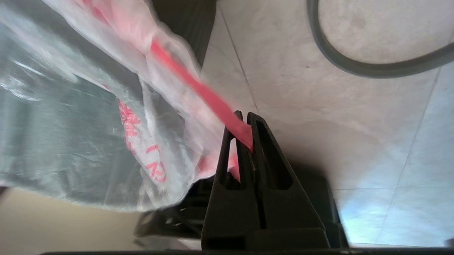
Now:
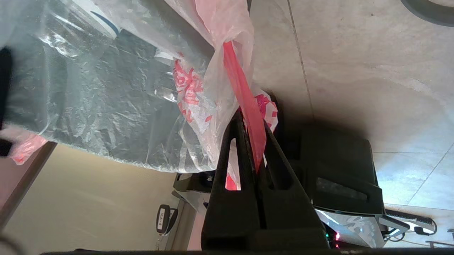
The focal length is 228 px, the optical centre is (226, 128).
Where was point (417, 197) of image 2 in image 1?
[383, 234]
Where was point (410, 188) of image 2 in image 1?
[375, 225]
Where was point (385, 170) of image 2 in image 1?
[349, 208]
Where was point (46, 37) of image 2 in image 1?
[1, 80]
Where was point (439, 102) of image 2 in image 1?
[378, 140]
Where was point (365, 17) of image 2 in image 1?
[302, 68]
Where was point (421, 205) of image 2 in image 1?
[389, 243]
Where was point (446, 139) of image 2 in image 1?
[392, 174]
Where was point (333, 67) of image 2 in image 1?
[284, 110]
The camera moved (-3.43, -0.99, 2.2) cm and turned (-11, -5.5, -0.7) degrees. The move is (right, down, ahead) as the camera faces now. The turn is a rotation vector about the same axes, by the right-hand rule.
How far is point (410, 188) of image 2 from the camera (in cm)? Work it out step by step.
In image 1: (375, 225)
Lens distortion: too large to triangulate
Depth by eye ≈ 79.1 cm
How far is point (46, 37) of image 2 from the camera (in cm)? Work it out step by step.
In image 1: (1, 80)
Lens distortion: small
With the camera's turn undone = (1, 80) rotated by (11, 5.5, 0.7) degrees = (30, 36)
Shift in x = 30 - 46 = -16 px
Pixels from centre = 30 - 226 = -196 px
Depth = (focal length × move right - pixels from centre × move ahead) / shift = (228 × (-3.43) - (-196) × 2.2) / (-16) = (-782.04 - (-431.2)) / (-16) = -350.84 / (-16) = 21.9 cm
